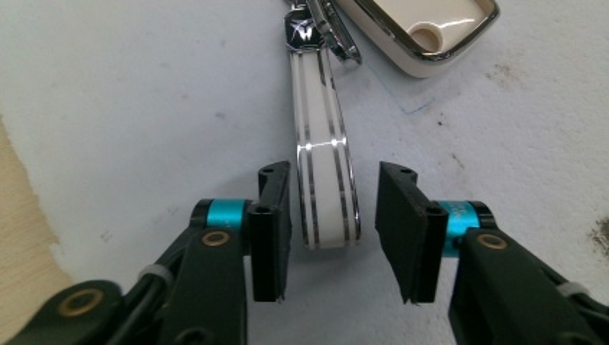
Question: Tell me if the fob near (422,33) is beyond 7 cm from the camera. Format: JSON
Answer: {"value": true}

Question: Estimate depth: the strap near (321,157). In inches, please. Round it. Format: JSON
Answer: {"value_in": 4}

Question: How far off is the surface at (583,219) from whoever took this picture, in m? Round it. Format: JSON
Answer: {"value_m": 0.11}

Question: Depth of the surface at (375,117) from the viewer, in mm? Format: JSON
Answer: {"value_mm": 121}

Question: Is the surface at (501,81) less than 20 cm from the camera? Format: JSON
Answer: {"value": true}

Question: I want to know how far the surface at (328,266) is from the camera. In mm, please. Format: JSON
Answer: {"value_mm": 111}

